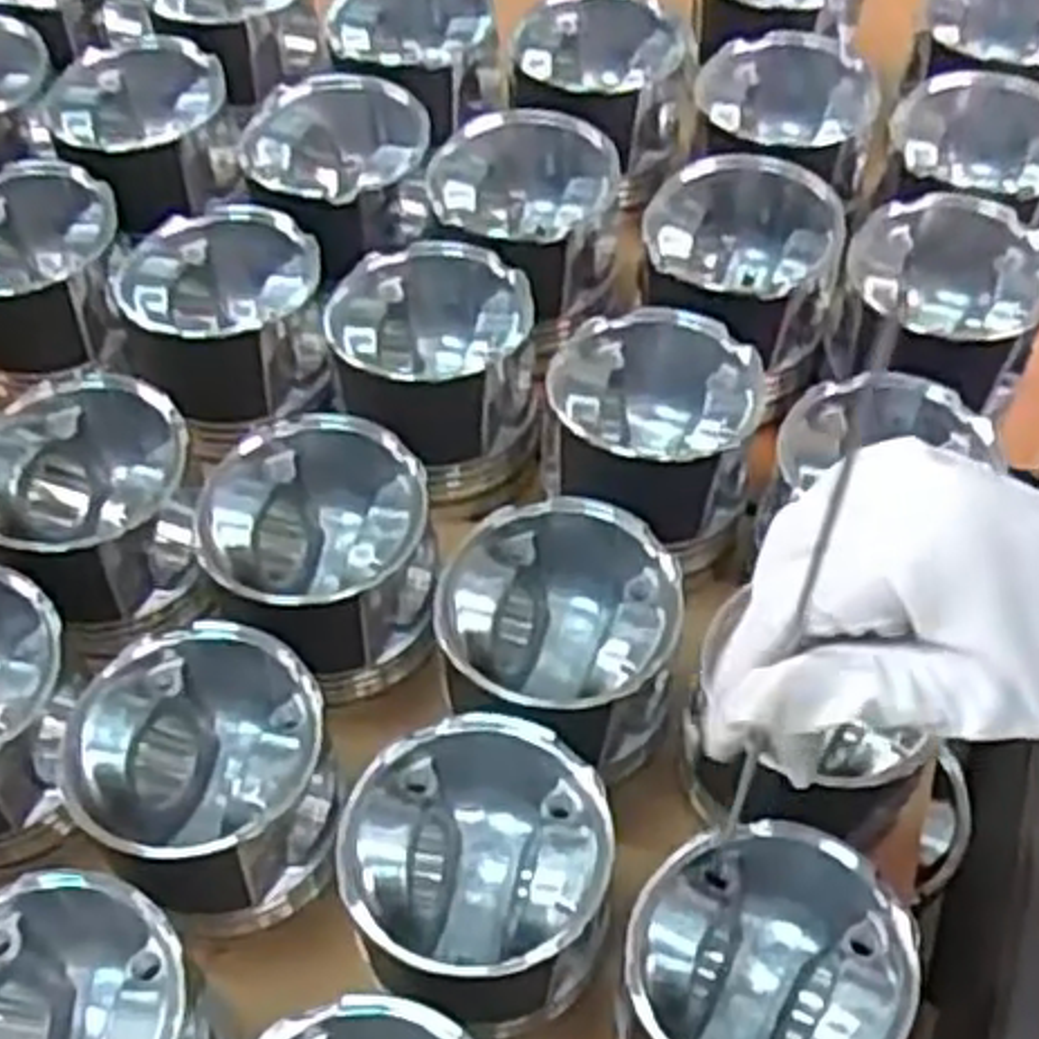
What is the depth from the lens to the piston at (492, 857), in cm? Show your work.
Edge pixels: (482, 714), (482, 1038)
Real span parallel to the image plane ≈ 11.7 cm
Span in pixels = 1038 - 714 = 324 px
Focal length ≈ 1280 px
Distance = focal length · real span / span in pixels = 1280 · 11.7 / 324 = 46.2 cm
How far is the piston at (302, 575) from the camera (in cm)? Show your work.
Edge pixels: (329, 414), (329, 702)
Real span parallel to the image plane ≈ 12.0 cm
Span in pixels = 702 - 414 = 288 px
Distance = focal length · real span / span in pixels = 1280 · 12.0 / 288 = 53.3 cm
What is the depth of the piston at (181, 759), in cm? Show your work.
Edge pixels: (197, 621), (197, 932)
Real span parallel to the image plane ≈ 11.7 cm
Span in pixels = 932 - 621 = 311 px
Distance = focal length · real span / span in pixels = 1280 · 11.7 / 311 = 48.2 cm
